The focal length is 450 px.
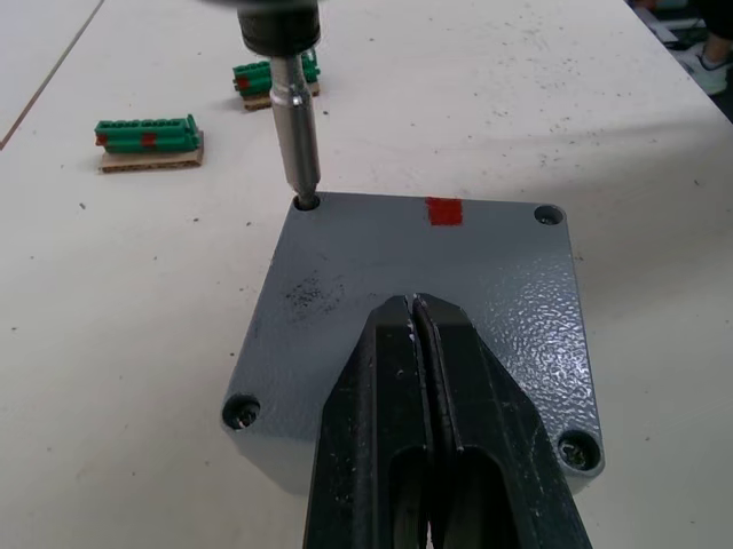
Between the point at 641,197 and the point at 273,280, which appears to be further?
the point at 641,197

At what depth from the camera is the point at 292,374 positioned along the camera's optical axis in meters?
0.094

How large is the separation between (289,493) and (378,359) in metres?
0.077

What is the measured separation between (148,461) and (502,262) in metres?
0.119

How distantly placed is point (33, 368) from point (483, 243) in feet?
0.516

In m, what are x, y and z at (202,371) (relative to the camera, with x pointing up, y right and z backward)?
(-0.033, -0.056, -0.155)

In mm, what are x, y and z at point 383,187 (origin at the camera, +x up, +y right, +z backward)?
(40, 8, -209)

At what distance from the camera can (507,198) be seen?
20.3 centimetres

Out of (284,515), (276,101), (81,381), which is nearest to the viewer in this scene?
(276,101)

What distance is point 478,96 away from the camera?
9.97 inches

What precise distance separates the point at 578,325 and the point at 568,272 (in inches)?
0.59

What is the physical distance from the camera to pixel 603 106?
0.246 metres

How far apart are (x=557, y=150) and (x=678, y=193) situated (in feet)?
0.188

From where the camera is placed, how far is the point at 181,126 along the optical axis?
0.706ft

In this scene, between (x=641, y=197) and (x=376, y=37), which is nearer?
(x=641, y=197)

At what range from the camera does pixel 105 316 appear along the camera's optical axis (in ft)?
0.553

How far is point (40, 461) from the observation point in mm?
138

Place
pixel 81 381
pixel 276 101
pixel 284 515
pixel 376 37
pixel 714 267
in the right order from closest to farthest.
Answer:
pixel 276 101 → pixel 284 515 → pixel 81 381 → pixel 714 267 → pixel 376 37

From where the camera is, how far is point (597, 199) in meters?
0.202

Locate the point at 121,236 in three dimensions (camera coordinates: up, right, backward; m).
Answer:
(0.016, -0.105, -0.193)

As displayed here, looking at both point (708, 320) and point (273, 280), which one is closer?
point (273, 280)

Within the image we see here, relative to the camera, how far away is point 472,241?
11.6cm
